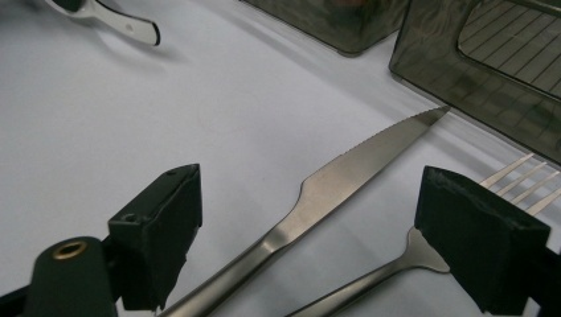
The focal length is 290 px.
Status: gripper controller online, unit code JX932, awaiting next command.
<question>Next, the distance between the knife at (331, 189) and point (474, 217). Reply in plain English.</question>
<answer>Point (474, 217) lies at a distance from the knife at (331, 189) of about 7.0 centimeters.</answer>
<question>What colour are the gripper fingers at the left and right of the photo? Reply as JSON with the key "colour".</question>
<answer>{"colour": "black"}</answer>
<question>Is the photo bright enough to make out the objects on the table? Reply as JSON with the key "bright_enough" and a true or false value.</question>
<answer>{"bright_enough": true}</answer>
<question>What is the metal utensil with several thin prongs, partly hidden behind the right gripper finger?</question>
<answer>It is a fork.</answer>
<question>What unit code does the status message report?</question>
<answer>The status message reports unit code JX932.</answer>
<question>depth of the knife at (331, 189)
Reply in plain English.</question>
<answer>Along the camera's viewing axis, the knife at (331, 189) is 13.6 centimeters out.</answer>
